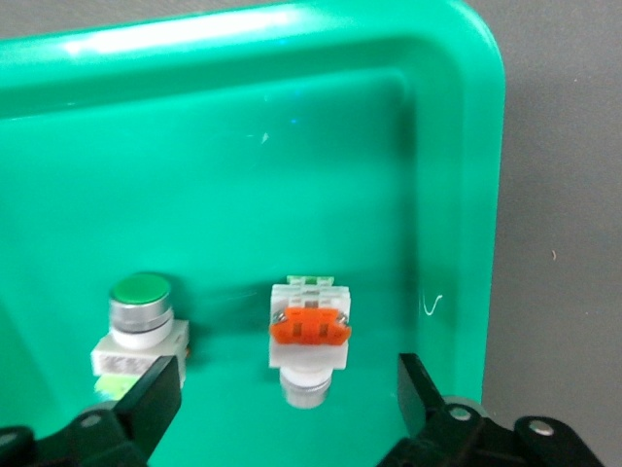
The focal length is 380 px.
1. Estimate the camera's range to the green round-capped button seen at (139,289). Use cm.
18.4 centimeters
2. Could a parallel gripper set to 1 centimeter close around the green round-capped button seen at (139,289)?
no
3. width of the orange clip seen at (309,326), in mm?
17 millimeters
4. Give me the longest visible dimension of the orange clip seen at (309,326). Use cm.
3.6 centimeters
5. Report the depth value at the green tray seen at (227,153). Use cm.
16.8 centimeters
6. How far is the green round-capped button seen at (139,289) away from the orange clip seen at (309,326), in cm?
8.5 centimeters
